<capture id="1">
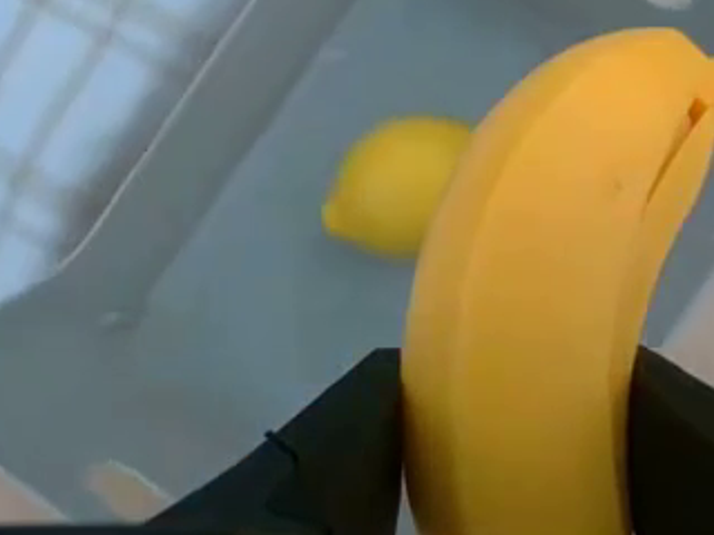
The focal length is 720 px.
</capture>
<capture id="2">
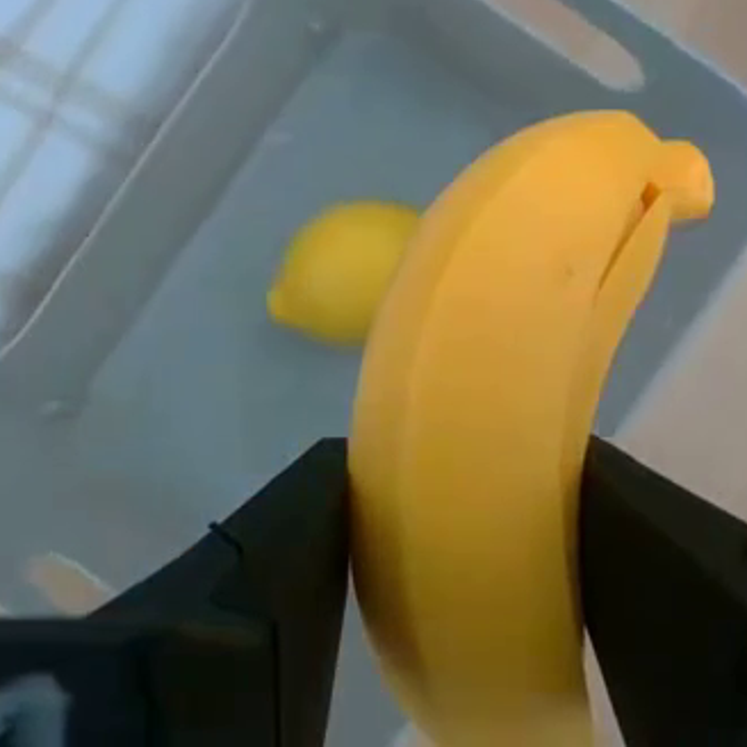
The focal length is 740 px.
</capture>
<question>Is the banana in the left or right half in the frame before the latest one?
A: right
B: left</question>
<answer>A</answer>
